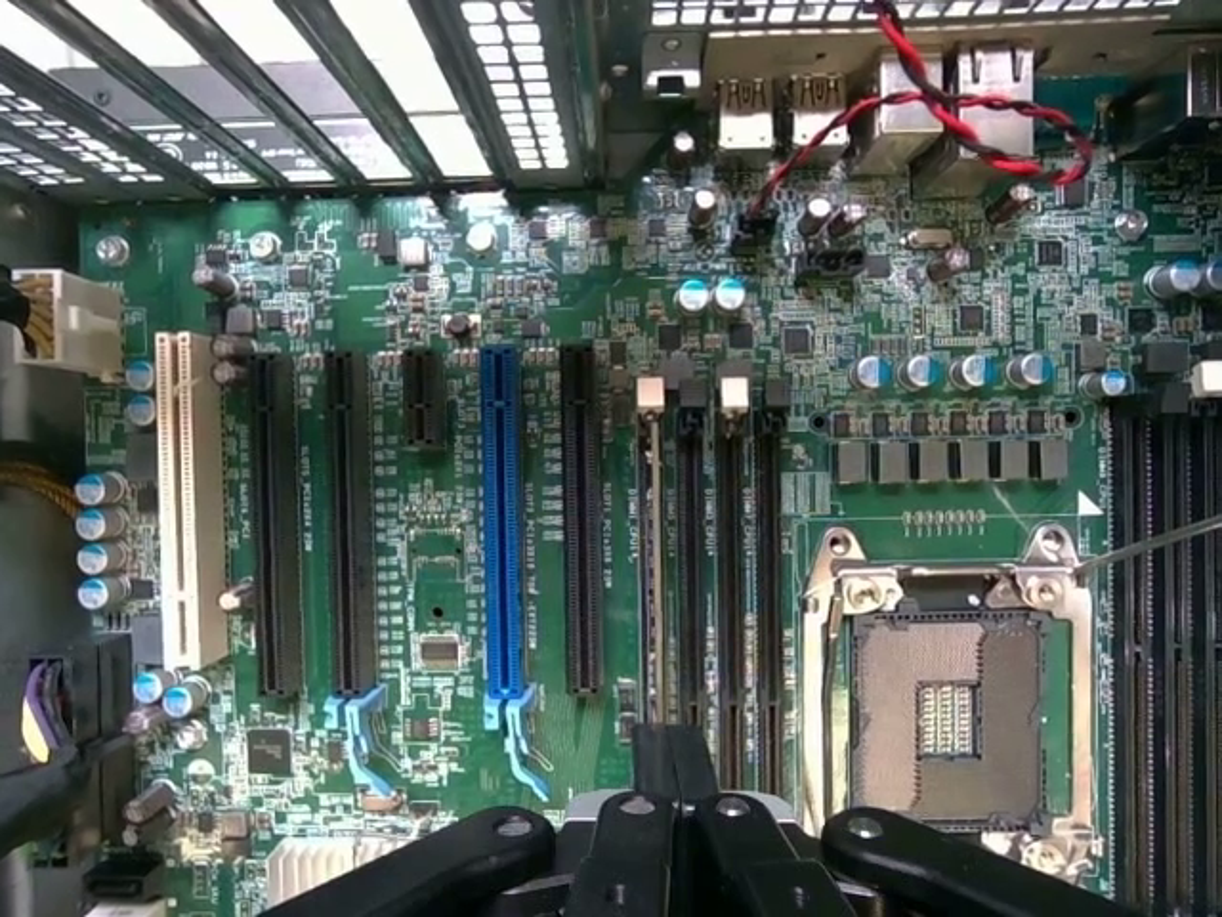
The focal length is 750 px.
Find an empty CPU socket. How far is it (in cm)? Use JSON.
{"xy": [951, 700], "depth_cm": 19.7}
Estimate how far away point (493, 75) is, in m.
0.140
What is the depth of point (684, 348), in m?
0.200
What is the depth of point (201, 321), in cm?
20.1
